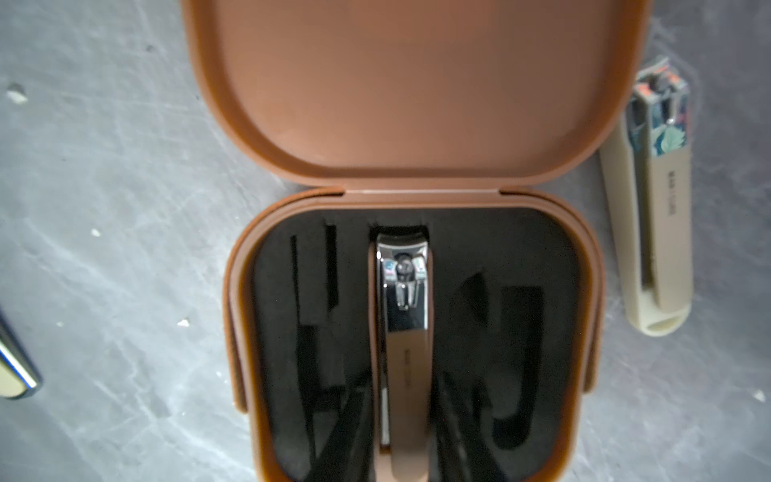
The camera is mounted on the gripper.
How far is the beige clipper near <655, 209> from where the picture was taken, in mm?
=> 75
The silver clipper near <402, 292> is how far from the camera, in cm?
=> 7
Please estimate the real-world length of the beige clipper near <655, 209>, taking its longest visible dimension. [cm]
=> 7
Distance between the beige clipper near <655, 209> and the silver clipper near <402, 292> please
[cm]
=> 7
